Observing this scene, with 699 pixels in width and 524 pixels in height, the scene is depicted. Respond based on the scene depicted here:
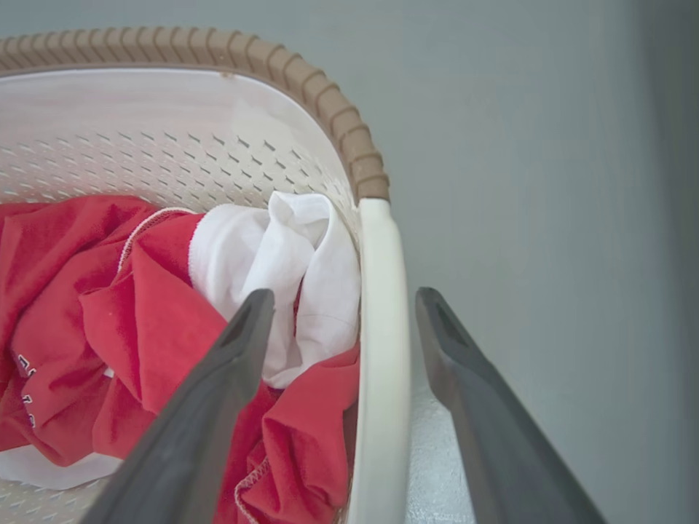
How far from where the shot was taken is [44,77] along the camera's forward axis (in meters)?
0.160

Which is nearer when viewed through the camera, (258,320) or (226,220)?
(258,320)

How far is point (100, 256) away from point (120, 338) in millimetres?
64

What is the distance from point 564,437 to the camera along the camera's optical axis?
7.89 inches

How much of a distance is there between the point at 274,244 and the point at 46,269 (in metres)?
0.149

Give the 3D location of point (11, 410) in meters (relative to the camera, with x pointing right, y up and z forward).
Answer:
(-0.214, -0.093, 0.211)

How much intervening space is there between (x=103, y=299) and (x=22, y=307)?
80 millimetres

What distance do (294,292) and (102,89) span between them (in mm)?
126

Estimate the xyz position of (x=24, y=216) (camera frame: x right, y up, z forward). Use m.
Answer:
(-0.197, 0.028, 0.213)

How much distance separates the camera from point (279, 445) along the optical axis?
13.6cm

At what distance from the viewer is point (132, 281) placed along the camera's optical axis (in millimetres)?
178

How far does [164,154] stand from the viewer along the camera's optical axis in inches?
7.94

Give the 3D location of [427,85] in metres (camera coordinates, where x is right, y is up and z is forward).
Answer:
(0.054, 0.121, 0.251)

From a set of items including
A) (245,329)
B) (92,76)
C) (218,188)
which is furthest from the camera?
(218,188)

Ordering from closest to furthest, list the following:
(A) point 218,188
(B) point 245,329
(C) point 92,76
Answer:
1. (B) point 245,329
2. (C) point 92,76
3. (A) point 218,188

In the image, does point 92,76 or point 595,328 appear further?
point 595,328

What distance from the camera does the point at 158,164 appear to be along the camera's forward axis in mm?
207

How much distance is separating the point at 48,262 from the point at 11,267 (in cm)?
2.1

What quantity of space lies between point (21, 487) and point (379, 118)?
12.75 inches

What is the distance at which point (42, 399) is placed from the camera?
18.6 cm

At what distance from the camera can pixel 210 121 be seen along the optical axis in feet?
0.564

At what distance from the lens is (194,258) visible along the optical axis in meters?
0.180

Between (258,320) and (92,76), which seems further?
(92,76)
